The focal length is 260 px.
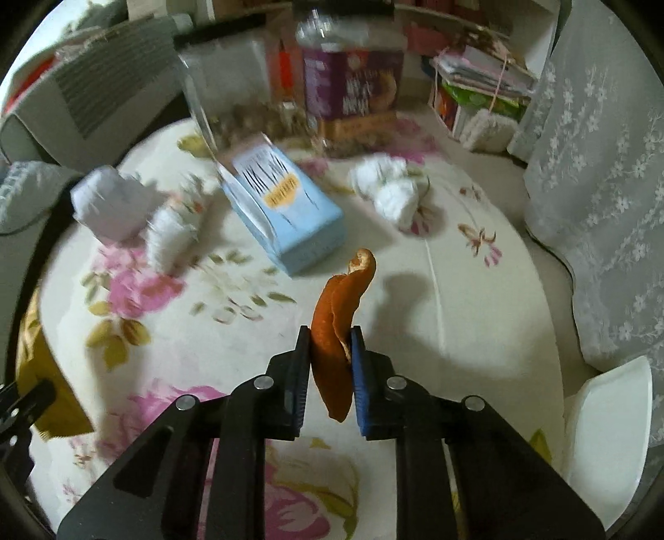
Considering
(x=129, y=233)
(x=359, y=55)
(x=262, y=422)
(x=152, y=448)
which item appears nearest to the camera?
(x=152, y=448)

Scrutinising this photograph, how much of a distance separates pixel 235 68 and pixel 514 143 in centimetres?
86.6

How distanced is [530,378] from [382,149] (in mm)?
260

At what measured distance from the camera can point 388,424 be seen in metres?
0.061

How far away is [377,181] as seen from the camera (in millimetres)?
179

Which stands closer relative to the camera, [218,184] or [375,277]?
[375,277]

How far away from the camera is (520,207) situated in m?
0.571

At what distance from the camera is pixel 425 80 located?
2.751 ft

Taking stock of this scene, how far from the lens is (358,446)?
4.77 inches

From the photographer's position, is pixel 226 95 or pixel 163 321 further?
pixel 226 95

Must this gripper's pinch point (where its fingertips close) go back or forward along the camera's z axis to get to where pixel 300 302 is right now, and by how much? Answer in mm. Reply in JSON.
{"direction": "forward", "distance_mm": 39}

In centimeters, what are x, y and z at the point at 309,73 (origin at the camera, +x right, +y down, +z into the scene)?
(-2.0, -17.4, 17.5)

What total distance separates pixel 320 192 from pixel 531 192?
0.689m

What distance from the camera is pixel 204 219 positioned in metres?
0.206

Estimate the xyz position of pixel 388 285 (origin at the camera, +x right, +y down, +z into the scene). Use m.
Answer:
(0.038, 0.010, 0.173)

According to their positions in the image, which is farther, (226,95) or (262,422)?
(226,95)

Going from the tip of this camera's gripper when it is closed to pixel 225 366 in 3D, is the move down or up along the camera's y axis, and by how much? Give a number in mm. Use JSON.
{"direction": "down", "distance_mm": 25}

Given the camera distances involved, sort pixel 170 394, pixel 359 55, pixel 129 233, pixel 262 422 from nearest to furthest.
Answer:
pixel 262 422 → pixel 170 394 → pixel 359 55 → pixel 129 233

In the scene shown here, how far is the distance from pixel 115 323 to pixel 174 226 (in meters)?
0.103

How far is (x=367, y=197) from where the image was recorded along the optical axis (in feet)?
0.635

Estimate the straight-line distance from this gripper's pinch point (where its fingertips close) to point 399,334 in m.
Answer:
0.050

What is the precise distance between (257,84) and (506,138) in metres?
0.816

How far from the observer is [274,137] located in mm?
260

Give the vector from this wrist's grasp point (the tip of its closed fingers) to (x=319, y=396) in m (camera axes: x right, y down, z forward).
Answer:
(-0.008, 0.037, 0.009)

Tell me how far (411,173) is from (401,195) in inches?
3.36

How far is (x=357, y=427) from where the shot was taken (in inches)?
5.02

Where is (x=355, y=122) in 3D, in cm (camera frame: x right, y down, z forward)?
(2.2, -14.2, 21.5)
